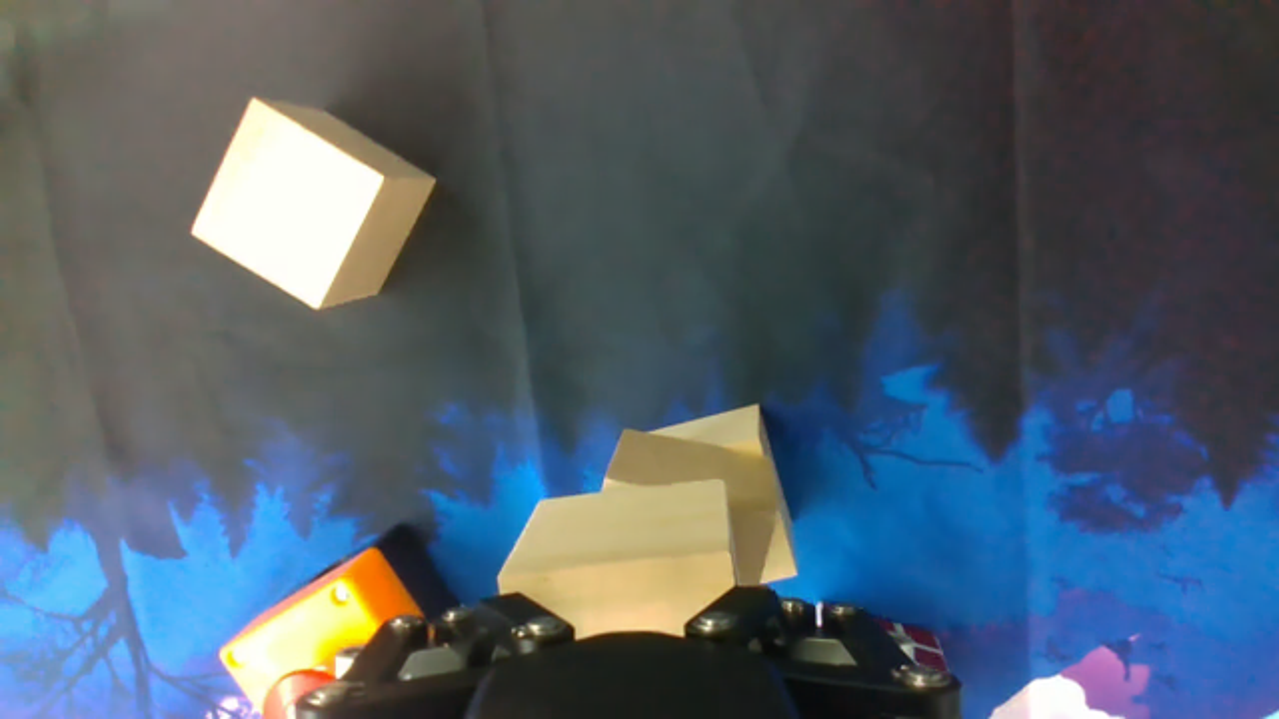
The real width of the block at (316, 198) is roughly 7.8 centimeters.
